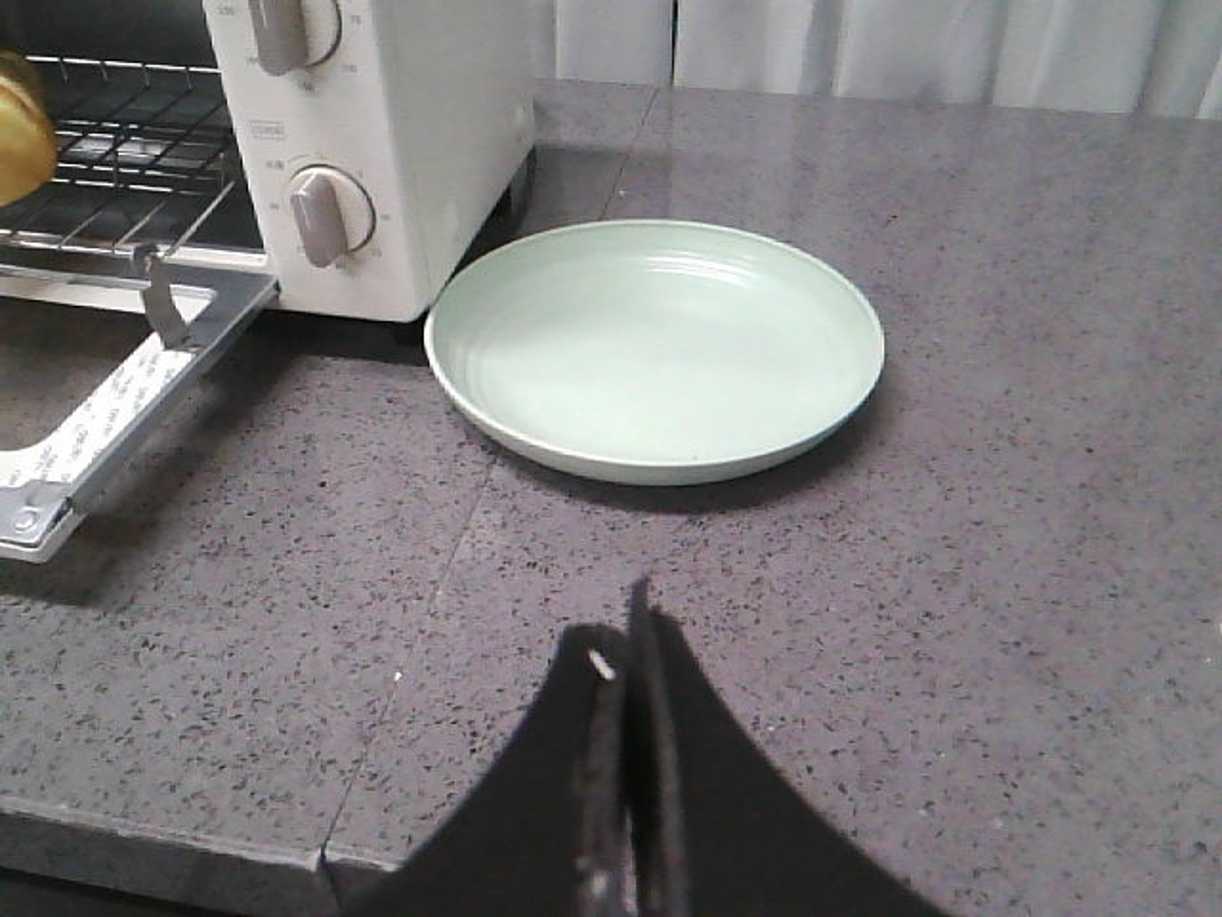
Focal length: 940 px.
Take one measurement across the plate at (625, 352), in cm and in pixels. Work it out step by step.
Real span ≈ 18.8 cm
Edges: (428, 352), (883, 352)
Apparent span = 883 - 428 = 455 px
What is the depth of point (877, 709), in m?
0.286
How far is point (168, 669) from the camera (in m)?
0.297
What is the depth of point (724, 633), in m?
0.308
